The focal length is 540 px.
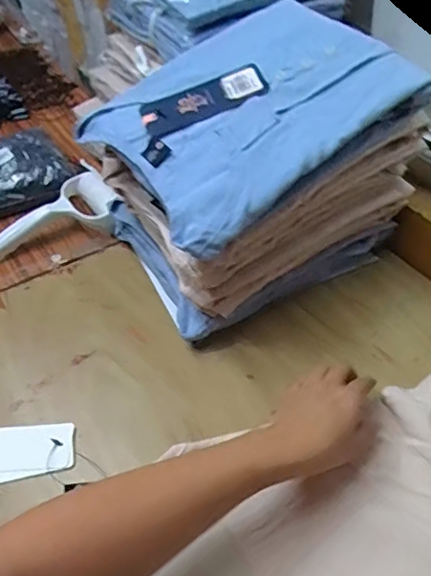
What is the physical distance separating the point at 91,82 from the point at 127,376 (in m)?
0.525

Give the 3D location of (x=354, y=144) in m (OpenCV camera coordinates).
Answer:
(0.125, -0.130, 0.496)

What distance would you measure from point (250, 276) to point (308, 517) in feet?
0.729

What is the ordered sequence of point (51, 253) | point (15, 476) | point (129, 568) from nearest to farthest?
point (129, 568) < point (15, 476) < point (51, 253)

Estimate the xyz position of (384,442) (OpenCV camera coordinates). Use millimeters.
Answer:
(147, 134, 465)

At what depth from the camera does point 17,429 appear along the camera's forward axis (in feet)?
1.649

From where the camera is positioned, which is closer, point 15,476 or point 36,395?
point 15,476

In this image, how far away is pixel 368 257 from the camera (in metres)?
0.653

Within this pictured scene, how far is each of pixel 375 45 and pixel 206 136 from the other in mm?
187

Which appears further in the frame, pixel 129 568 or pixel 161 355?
pixel 161 355

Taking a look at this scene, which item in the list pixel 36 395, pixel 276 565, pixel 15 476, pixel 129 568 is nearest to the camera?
pixel 129 568

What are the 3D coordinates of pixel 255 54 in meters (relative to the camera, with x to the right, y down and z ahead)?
(0.040, -0.231, 0.550)

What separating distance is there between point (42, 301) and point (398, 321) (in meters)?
0.398

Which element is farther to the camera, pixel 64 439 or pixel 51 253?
pixel 51 253

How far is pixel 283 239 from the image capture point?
0.523 meters

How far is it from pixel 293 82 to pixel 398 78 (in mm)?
95

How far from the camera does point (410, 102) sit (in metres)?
0.502

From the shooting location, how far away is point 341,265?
625 millimetres

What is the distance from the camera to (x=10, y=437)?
49.6 cm

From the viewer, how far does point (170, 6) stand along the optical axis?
61.0 cm

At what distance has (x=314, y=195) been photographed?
20.02 inches

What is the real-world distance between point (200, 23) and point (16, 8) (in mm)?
877

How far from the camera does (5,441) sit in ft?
1.615
